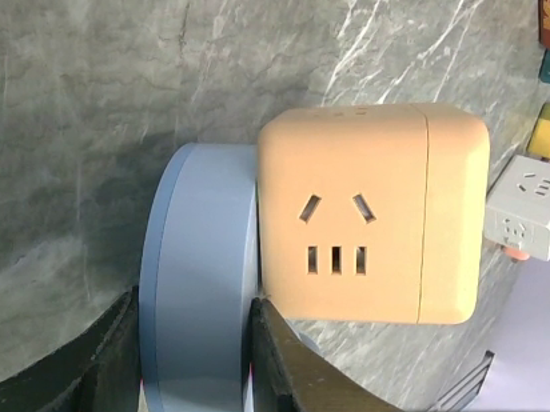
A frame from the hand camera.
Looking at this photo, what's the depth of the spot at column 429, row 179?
around 13.4 centimeters

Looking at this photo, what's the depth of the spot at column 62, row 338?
around 18.0 centimeters

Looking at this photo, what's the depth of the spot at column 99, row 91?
around 16.0 centimeters

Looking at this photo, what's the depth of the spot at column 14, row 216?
around 15.1 centimeters

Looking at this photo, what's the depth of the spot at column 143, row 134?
around 17.8 centimeters

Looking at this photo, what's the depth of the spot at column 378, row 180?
around 13.5 centimeters

